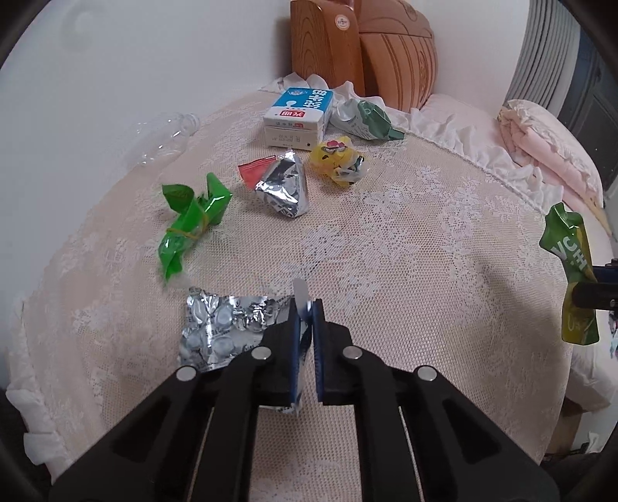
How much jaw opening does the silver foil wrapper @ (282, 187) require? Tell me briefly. The silver foil wrapper @ (282, 187) has a width of 4.3 centimetres.
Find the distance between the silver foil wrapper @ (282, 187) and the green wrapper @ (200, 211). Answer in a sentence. A straight line from the silver foil wrapper @ (282, 187) to the green wrapper @ (200, 211) would be 6.8 centimetres long.
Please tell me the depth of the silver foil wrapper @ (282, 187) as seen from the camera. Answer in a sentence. The estimated depth of the silver foil wrapper @ (282, 187) from the camera is 18.7 centimetres.
